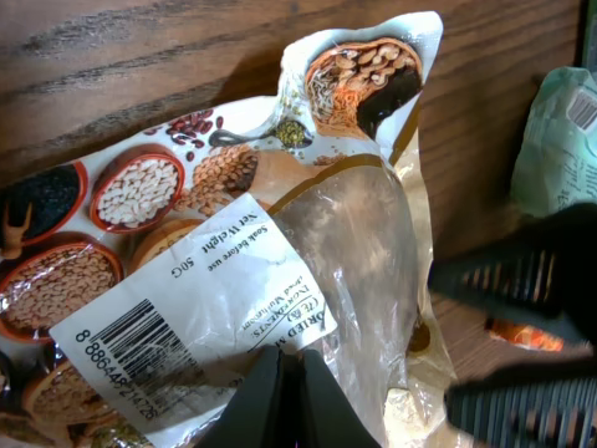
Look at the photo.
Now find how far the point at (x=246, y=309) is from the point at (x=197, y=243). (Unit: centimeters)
~2.0 centimeters.
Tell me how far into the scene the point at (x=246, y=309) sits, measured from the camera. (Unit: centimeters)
~9.9 centimeters.
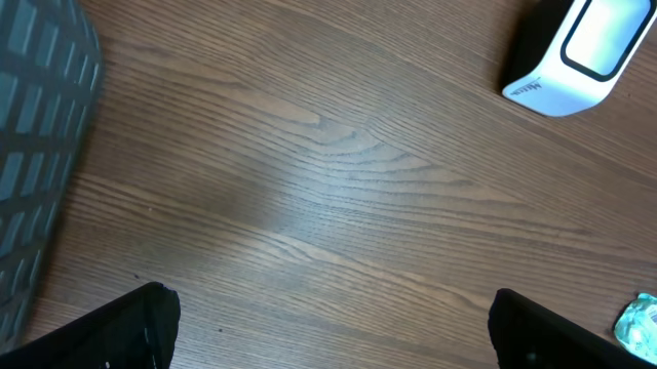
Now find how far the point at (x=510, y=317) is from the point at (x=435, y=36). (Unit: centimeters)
~33.7 centimeters.
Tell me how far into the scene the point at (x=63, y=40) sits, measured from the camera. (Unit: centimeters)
~19.5 centimeters.
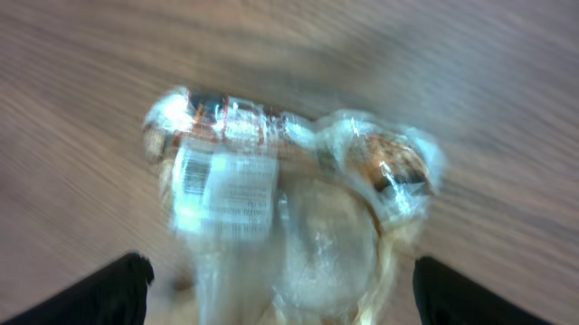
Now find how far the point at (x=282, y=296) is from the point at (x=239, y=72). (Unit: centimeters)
~14.5 centimeters.
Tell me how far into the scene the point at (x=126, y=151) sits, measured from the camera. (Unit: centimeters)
~19.8 centimeters.
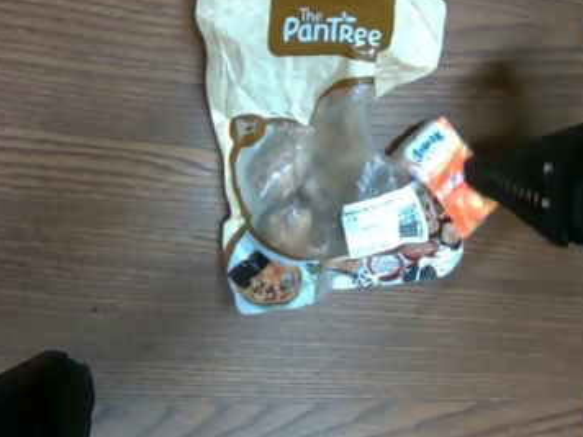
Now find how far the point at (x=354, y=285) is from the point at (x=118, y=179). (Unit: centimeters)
~15.8 centimeters.
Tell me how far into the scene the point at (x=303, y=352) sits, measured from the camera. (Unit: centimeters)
~35.6 centimeters.
